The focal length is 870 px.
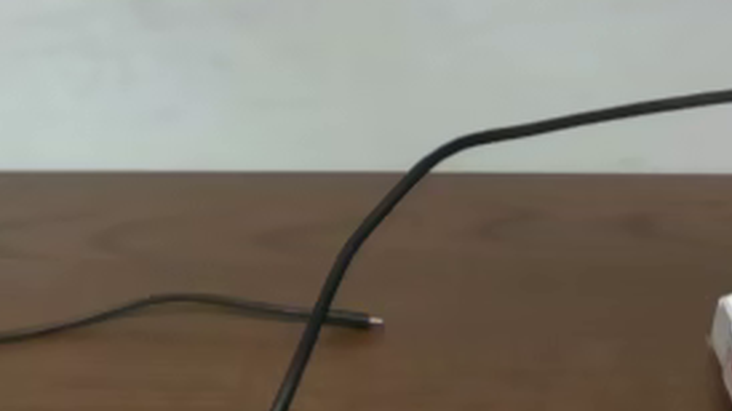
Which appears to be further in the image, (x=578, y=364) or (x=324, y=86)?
(x=324, y=86)

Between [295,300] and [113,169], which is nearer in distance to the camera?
[295,300]

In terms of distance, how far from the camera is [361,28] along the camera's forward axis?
58.3cm

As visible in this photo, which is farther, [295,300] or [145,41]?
[145,41]

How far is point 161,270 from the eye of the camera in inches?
19.72

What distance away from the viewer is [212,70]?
0.605 metres

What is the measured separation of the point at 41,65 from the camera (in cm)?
61.6

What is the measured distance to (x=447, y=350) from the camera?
0.415 metres

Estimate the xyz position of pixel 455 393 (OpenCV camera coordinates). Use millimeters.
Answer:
(41, 85, 384)

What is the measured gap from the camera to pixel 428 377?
0.395 m

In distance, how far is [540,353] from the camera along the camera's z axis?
40.8 cm

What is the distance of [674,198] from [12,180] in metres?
0.459

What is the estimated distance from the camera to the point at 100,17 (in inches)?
23.52

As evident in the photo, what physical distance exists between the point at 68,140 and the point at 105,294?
19.4cm

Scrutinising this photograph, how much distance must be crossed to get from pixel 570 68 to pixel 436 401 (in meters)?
0.287

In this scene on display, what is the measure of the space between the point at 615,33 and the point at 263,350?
314 mm

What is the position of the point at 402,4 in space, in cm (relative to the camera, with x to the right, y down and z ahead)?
(2.4, -12.7, 57.4)

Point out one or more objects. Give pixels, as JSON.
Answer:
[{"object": "cable", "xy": [276, 404]}]
